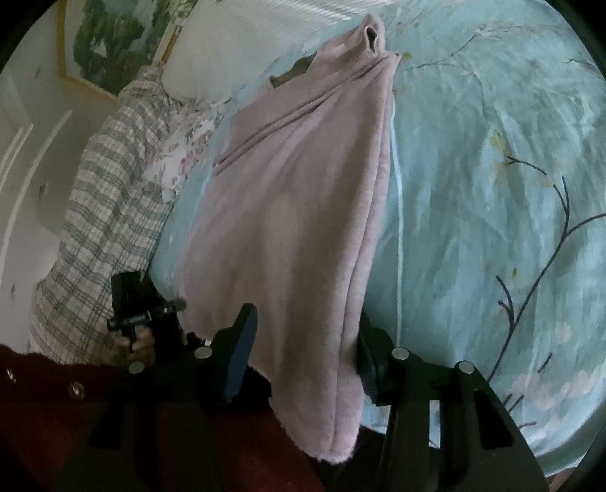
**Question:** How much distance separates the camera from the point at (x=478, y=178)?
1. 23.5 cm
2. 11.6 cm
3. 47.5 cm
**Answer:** 2

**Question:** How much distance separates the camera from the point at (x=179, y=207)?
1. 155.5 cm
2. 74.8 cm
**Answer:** 2

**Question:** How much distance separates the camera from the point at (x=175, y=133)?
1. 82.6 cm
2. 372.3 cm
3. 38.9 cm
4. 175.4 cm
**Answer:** 1

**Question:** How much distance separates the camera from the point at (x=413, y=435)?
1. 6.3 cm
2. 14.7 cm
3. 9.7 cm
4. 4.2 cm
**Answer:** 4

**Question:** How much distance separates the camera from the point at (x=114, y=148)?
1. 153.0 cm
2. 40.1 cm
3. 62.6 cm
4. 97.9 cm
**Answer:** 3

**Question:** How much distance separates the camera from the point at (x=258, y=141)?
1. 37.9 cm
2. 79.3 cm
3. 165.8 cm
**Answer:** 1

